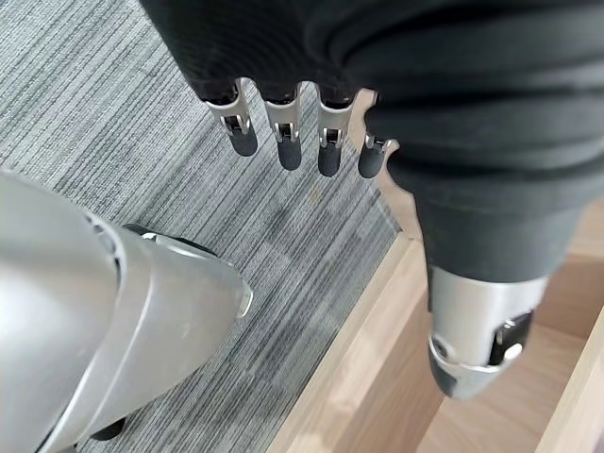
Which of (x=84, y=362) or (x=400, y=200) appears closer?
(x=84, y=362)

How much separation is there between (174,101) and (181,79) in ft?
0.14

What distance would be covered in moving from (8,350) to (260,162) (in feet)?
1.80

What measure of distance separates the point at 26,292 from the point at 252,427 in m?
0.68

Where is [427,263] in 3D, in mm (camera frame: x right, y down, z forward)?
(29, 5, 72)

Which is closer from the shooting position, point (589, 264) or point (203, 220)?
point (589, 264)

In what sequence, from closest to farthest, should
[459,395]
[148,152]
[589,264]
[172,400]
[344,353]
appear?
[459,395], [589,264], [148,152], [172,400], [344,353]

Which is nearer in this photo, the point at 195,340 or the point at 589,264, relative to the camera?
the point at 195,340

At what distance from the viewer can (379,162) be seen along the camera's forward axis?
16.9 cm

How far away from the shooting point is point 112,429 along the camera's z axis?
0.51 meters

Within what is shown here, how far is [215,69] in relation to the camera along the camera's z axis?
0.08 metres

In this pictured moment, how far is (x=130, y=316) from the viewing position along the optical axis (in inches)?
4.73

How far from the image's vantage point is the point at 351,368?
660 millimetres

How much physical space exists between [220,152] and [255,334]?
377 mm

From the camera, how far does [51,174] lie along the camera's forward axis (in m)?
0.47

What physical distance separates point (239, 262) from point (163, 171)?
218 mm

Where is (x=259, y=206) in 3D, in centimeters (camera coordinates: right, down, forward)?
(-10.2, -7.6, 60.1)

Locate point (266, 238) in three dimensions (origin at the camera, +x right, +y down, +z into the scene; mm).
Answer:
(-88, -10, 614)

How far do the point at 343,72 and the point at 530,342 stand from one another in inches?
33.39

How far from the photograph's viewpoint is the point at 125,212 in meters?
0.52

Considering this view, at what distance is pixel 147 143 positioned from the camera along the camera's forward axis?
519 mm

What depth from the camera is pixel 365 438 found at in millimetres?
683

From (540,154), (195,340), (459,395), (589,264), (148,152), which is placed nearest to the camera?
(540,154)
